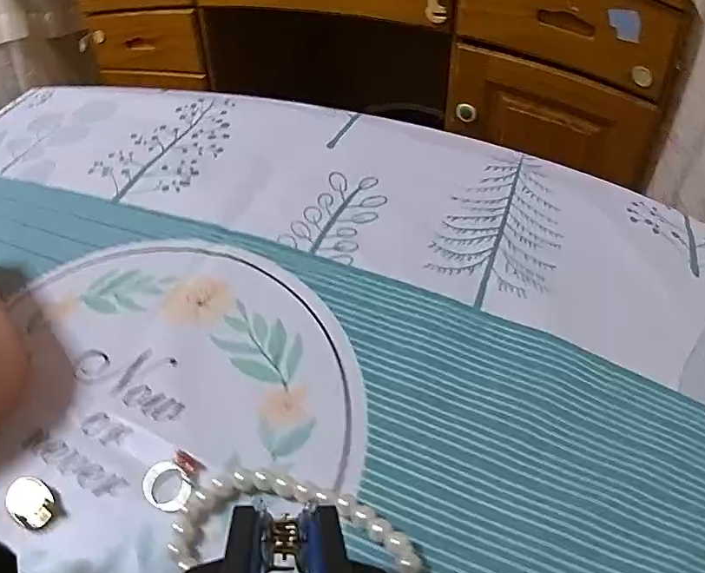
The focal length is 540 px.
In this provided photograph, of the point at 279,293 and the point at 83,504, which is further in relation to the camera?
the point at 279,293

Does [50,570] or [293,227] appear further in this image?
[293,227]

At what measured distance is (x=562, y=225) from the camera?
0.889 feet

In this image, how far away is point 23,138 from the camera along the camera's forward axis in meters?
0.355

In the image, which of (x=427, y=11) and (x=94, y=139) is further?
(x=427, y=11)

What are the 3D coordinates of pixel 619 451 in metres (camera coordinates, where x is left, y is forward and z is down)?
(-0.106, 0.181, 0.058)

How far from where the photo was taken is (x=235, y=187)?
287 millimetres

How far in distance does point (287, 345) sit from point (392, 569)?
0.322 ft

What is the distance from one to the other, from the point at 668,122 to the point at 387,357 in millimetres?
715

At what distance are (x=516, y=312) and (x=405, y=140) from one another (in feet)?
0.477

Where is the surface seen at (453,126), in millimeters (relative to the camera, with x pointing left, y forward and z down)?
(-177, 879, -279)

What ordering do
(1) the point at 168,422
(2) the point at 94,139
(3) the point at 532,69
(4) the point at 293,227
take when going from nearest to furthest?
(1) the point at 168,422 < (4) the point at 293,227 < (2) the point at 94,139 < (3) the point at 532,69

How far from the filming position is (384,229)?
26.2cm

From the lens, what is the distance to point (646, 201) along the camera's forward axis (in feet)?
0.965

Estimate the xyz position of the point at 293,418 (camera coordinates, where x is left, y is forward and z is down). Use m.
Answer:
(0.021, 0.189, 0.048)

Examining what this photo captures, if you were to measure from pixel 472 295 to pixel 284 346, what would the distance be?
0.283 feet

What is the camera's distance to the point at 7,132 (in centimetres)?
36.8

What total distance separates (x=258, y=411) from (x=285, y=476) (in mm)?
29

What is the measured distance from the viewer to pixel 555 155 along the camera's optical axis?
824mm

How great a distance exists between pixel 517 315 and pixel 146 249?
0.590ft

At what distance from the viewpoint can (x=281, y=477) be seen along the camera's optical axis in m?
0.171

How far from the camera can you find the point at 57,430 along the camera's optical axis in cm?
18.2

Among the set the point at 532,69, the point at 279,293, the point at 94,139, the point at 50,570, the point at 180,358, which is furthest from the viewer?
the point at 532,69
